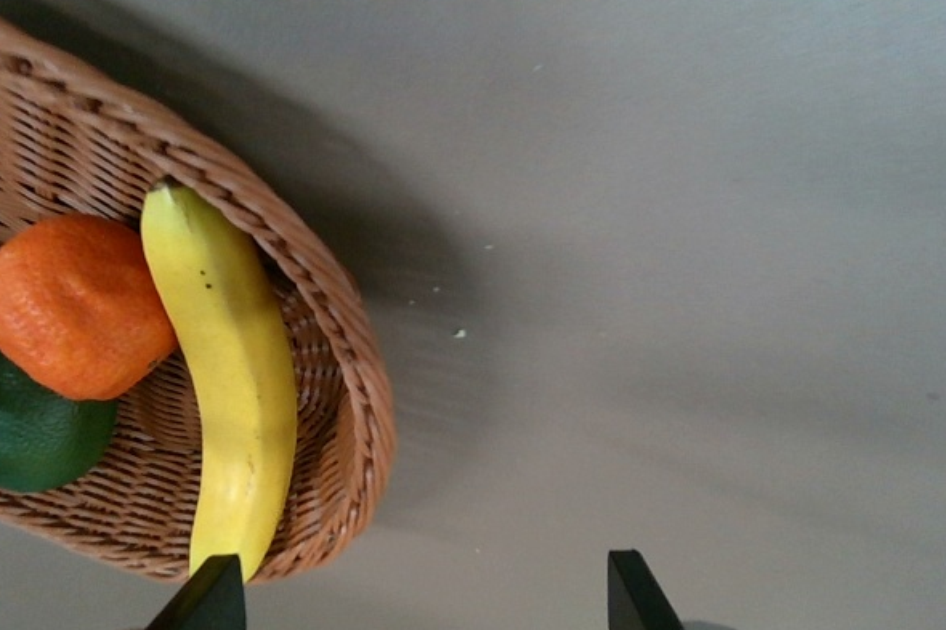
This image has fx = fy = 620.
To face the banana near column 212, row 282 head-on, the hand should translate 8.2 centimeters left and 7.2 centimeters up.
The TCP, moving up or down in the tool frame to center on the basket near column 52, row 138, needs to go 13.3 centimeters up.
In the pointing direction, the distance still to close between the jaws and the basket near column 52, row 138 is 11.8 centimeters.
With respect to the gripper tips, the lateral displacement of the basket near column 52, row 138 is 16.6 centimeters left.
